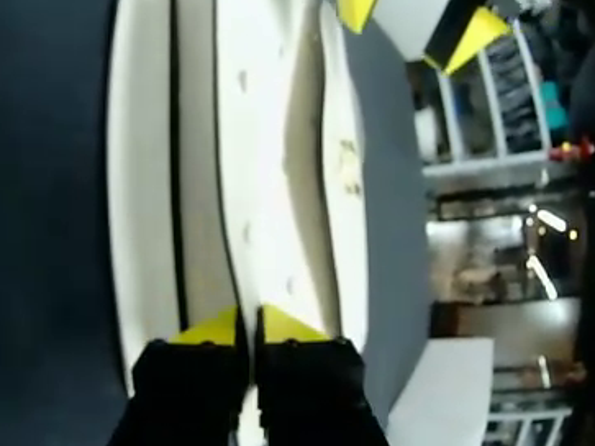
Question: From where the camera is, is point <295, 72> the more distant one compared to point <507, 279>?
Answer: no

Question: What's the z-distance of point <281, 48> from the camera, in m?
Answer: 0.124

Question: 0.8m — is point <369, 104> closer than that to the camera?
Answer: yes

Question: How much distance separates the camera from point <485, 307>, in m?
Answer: 3.625

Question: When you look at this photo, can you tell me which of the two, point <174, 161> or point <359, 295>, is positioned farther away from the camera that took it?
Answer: point <359, 295>

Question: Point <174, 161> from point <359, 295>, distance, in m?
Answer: 0.114

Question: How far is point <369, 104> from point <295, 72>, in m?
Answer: 0.284

